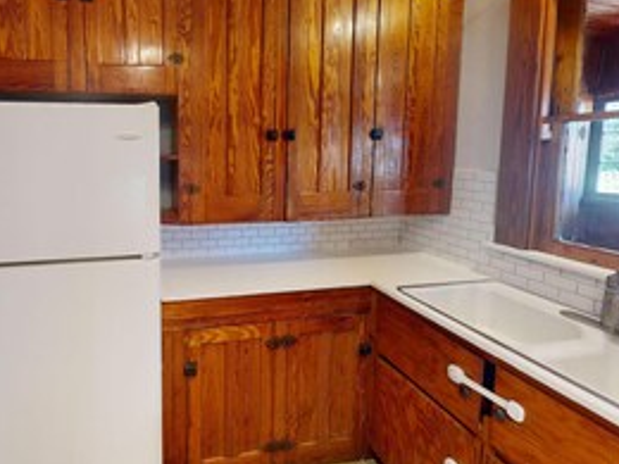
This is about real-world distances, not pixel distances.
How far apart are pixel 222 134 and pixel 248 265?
2.24 feet

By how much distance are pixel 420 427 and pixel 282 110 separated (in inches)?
50.5

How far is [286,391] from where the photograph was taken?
1963mm

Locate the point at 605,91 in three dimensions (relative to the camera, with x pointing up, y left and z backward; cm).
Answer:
(54, -100, -196)

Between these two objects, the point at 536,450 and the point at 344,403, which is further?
the point at 344,403

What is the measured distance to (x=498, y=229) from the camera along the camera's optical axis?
217cm

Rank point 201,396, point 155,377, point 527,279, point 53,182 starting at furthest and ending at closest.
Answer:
1. point 527,279
2. point 201,396
3. point 155,377
4. point 53,182

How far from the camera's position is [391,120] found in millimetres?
2127

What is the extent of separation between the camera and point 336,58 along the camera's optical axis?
1924 mm

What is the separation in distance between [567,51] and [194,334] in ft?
5.73

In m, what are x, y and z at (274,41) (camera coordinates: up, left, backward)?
(0.78, 0.17, -1.77)

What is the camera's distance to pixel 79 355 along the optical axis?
1.25 m

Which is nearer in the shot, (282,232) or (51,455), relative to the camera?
(51,455)

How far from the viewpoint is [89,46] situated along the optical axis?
1.42 metres

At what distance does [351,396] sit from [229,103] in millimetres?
1329

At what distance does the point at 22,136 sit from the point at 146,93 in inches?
24.9

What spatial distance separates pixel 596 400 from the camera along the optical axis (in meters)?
1.31

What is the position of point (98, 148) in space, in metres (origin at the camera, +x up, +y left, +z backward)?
(0.24, 0.62, -1.16)

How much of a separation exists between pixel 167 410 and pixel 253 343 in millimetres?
416

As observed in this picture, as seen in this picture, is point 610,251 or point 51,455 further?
point 610,251

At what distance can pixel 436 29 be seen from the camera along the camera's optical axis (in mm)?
2135

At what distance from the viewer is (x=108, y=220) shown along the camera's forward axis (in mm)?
1219

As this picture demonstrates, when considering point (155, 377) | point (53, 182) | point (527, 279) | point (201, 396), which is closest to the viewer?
point (53, 182)
